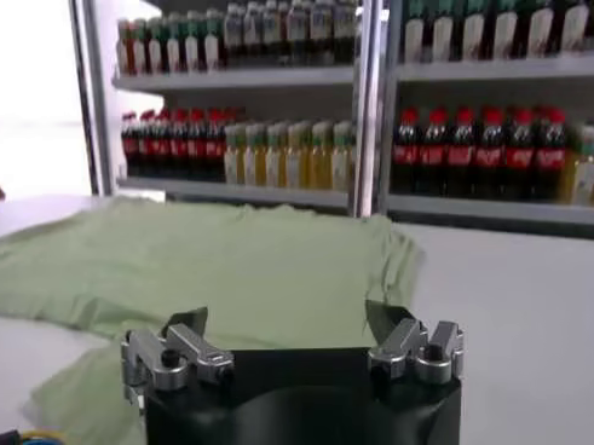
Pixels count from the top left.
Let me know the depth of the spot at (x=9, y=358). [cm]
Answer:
Looks like 26.3 centimeters.
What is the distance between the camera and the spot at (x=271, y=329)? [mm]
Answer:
About 306 millimeters from the camera.
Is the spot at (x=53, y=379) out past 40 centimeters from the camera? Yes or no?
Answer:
no
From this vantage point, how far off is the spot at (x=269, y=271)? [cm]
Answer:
Roughly 39.0 centimeters.
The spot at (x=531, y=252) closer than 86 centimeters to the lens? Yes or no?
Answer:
yes
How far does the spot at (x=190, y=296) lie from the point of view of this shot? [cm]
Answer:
Maybe 34.5 centimeters.
